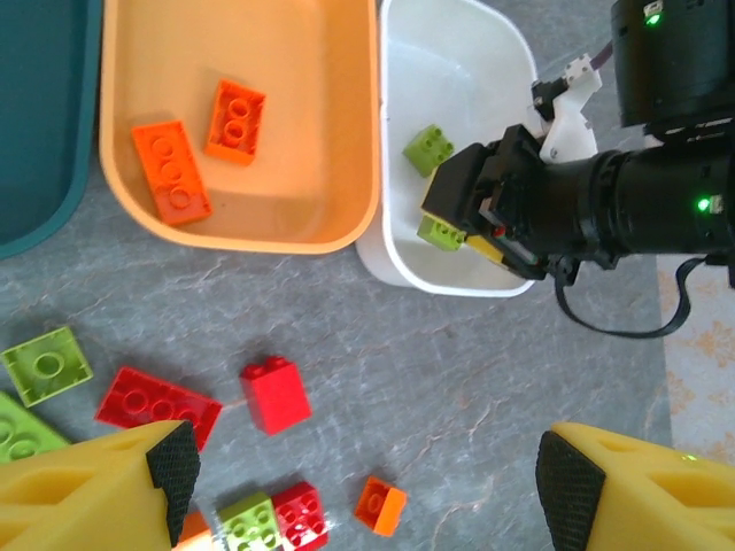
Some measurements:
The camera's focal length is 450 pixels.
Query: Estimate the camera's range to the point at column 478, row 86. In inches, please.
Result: About 17 in.
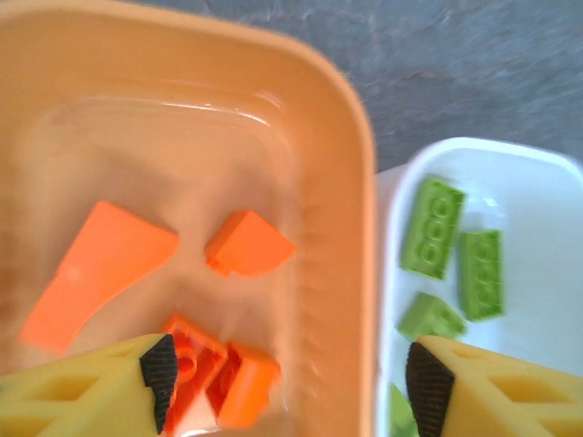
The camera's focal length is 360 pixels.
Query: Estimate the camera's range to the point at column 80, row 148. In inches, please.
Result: About 7 in.
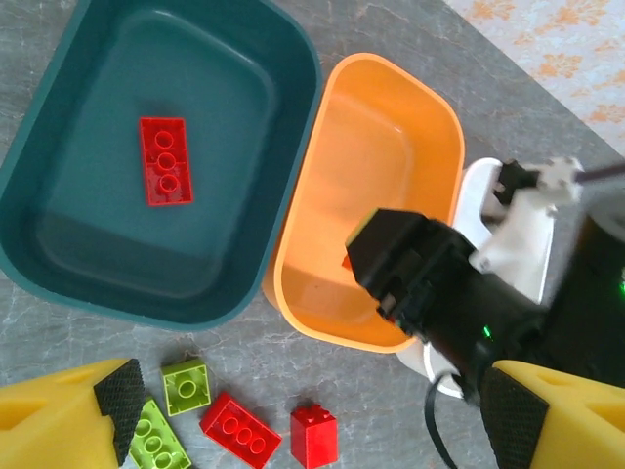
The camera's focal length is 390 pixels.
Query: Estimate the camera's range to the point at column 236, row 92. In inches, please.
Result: About 13 in.
